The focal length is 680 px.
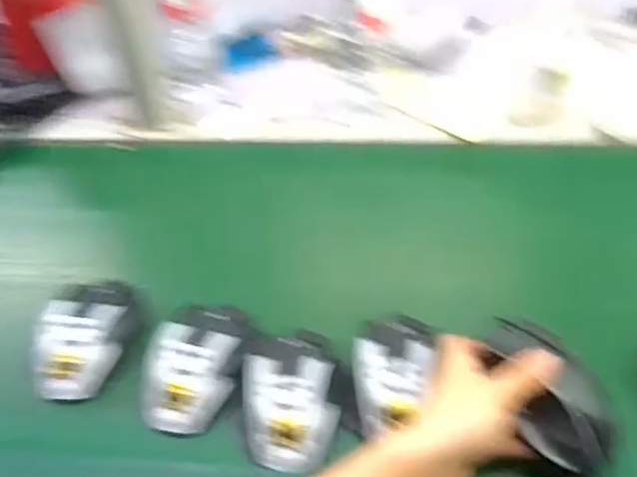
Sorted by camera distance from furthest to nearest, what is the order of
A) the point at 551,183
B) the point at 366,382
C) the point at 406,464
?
the point at 551,183 > the point at 366,382 > the point at 406,464

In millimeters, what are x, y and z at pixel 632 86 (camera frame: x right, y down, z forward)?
(378, -183, 821)

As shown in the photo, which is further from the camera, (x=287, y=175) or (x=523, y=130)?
(x=287, y=175)

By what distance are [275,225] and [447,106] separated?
332mm

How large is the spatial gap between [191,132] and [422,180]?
0.34 m

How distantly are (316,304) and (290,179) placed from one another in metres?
0.20

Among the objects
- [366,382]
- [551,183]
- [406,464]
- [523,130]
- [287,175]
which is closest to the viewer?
[406,464]

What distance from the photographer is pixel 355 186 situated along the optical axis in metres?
0.98

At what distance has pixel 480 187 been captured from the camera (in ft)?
3.07

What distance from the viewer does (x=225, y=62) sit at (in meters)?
0.90

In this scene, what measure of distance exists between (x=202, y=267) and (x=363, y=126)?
1.123 ft

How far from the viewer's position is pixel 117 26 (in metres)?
0.72

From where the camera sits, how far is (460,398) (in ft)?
1.41

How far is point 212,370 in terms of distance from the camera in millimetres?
518

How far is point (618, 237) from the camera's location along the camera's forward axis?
2.770 ft

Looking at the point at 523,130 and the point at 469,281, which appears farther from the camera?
the point at 469,281

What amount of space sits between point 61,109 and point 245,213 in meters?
0.28

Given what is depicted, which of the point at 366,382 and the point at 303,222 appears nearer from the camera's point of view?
the point at 366,382

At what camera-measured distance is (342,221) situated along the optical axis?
100.1cm

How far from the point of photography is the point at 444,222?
969mm

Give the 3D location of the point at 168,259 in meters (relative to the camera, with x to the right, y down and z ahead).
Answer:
(-0.207, 0.030, 0.943)

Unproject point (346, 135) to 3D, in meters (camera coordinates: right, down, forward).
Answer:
(0.032, -0.116, 0.767)

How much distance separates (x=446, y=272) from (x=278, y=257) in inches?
9.70
